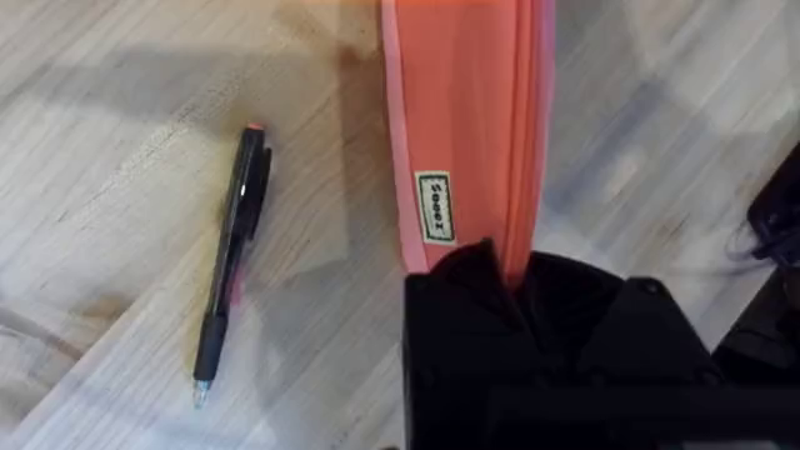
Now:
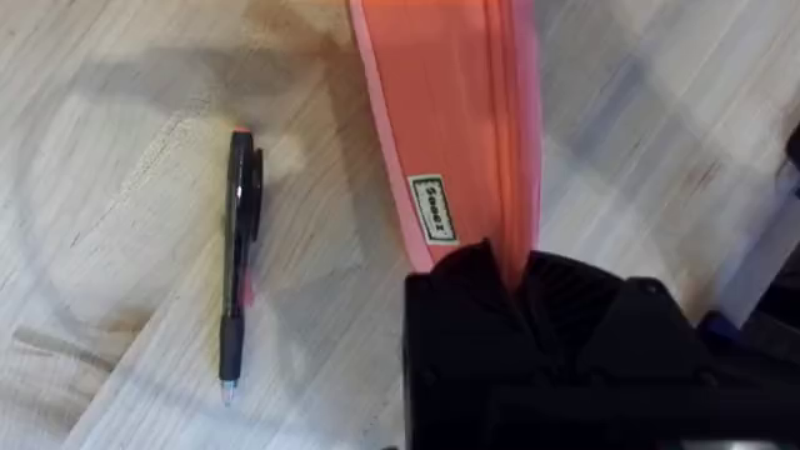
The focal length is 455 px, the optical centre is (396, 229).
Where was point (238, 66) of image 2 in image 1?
[258, 64]
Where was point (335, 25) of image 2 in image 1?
[358, 40]
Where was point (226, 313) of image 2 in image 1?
[211, 310]
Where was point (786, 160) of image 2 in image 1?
[745, 222]
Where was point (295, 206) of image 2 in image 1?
[295, 210]
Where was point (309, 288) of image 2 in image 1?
[298, 293]
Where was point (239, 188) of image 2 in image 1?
[243, 183]
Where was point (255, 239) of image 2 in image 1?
[251, 238]
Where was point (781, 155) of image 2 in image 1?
[743, 217]
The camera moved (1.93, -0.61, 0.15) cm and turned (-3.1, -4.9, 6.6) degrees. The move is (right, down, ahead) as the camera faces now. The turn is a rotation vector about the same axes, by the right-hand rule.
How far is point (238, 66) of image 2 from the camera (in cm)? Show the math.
Same point in image 1: (258, 64)
Lens distortion: small
Without the rotation = (258, 64) rotated by (3.1, 4.9, -6.6) degrees = (278, 55)
Shift in x = 278 - 238 = 40 px
Pixels from centre = 278 - 396 = -118 px
Depth = (focal length * move right - pixels from centre * move ahead) / shift = (455 * 1.93 - (-118) * 0.15) / 40 = (878.15 - (-17.7)) / 40 = 895.85 / 40 = 22.4 cm
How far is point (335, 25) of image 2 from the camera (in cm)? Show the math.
Same point in image 1: (358, 40)
Lens distortion: small
Without the rotation = (358, 40) rotated by (3.1, 4.9, -6.6) degrees = (373, 15)
Shift in x = 373 - 335 = 38 px
Pixels from centre = 373 - 396 = -23 px
Depth = (focal length * move right - pixels from centre * move ahead) / shift = (455 * 1.93 - (-23) * 0.15) / 38 = (878.15 - (-3.45)) / 38 = 881.6 / 38 = 23.2 cm
